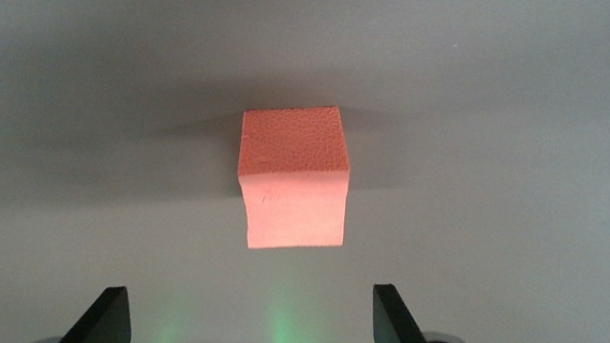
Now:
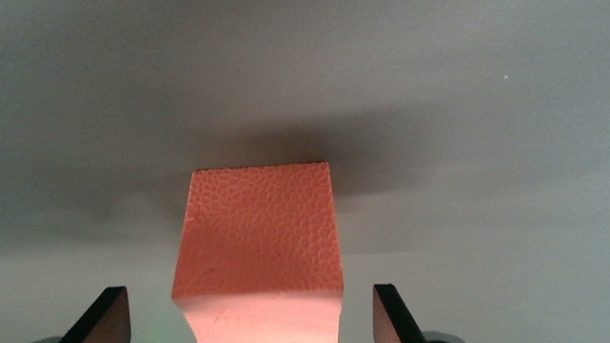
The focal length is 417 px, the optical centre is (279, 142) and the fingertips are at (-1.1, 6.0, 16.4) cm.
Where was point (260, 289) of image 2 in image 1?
[296, 171]
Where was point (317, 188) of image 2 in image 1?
[331, 120]
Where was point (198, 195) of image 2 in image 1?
[250, 123]
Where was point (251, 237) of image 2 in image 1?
[287, 145]
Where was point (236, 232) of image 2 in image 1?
[277, 143]
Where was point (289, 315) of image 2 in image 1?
[314, 194]
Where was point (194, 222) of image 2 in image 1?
[248, 138]
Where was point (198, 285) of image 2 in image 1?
[255, 169]
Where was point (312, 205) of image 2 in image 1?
[328, 129]
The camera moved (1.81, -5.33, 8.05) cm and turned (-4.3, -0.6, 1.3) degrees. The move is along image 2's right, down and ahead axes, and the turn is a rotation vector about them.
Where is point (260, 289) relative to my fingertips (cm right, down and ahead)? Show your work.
In image 1: (296, 171)
Lens distortion: small
Without the rotation = (296, 171) rotated by (4.3, 0.6, -1.3) degrees = (301, 139)
Shift in y = 139 − 289 = -150 px
Pixels from centre = 139 − 142 = -3 px
Depth = (focal length × move down − pixels from centre × move ahead) ÷ shift = (417 × (-5.33) − (-3) × 8.05) ÷ (-150) = (-2222.61 − (-24.15)) ÷ (-150) = -2198.46 ÷ (-150) = 14.7 cm
Right of the camera = (x − centre x) × depth ÷ focal length = (260 − 279) × 14.7 ÷ 417 = -0.7 cm
Down from the camera = (y − centre y) × depth ÷ focal length = (289 − 142) × 14.7 ÷ 417 = 5.2 cm
Offset = (right, down, depth) − fingertips = (-0.7, 5.2, 14.7) − (-1.1, 6.0, 16.4) = (0.4, -0.8, -1.7) cm
Between the fingers? yes
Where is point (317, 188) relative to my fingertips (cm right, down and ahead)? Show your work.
In image 1: (331, 120)
Lens distortion: small
Without the rotation = (331, 120) rotated by (4.3, 0.6, -1.3) degrees = (335, 87)
Shift in y = 87 − 188 = -101 px
Pixels from centre = 87 − 142 = -55 px
Depth = (focal length × move down − pixels from centre × move ahead) ÷ shift = (417 × (-5.33) − (-55) × 8.05) ÷ (-101) = (-2222.61 − (-442.75)) ÷ (-101) = -1779.86 ÷ (-101) = 17.6 cm
Right of the camera = (x − centre x) × depth ÷ focal length = (317 − 279) × 17.6 ÷ 417 = 1.6 cm
Down from the camera = (y − centre y) × depth ÷ focal length = (188 − 142) × 17.6 ÷ 417 = 1.9 cm
Offset = (right, down, depth) − fingertips = (1.6, 1.9, 17.6) − (-1.1, 6.0, 16.4) = (2.7, -4.1, 1.2) cm
Between the fingers? no
